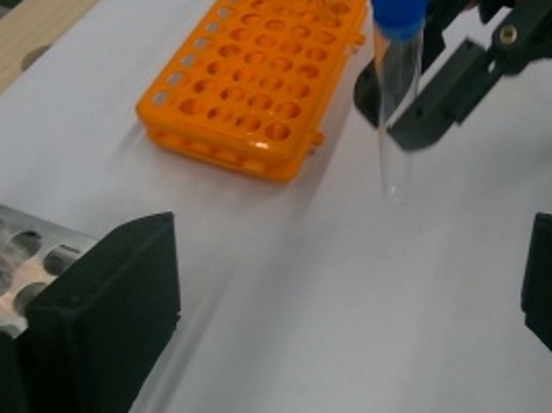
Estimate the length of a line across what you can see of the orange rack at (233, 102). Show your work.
Physical size ≈ 12.6 cm
Edge pixels: (193, 33), (332, 89)
Apparent size = √((332 − 193)² + (89 − 33)²) = 150 px
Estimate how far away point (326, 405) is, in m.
0.271
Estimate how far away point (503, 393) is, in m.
0.281
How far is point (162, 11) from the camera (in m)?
0.460
